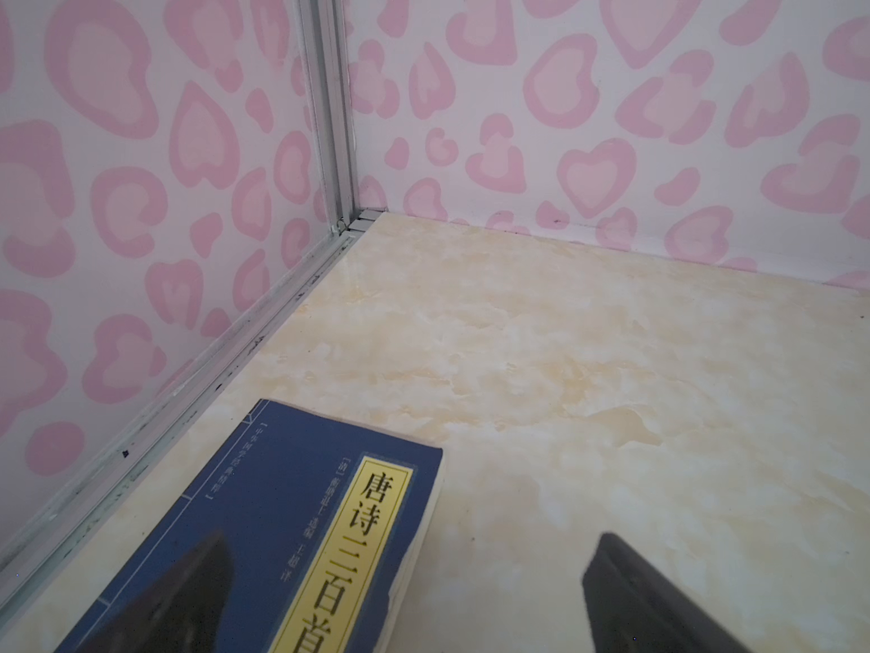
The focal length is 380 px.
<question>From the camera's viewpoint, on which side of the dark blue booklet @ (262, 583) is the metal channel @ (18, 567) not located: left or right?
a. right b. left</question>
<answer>a</answer>
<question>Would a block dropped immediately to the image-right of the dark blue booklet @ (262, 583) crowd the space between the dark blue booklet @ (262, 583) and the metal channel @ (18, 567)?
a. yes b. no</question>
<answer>b</answer>
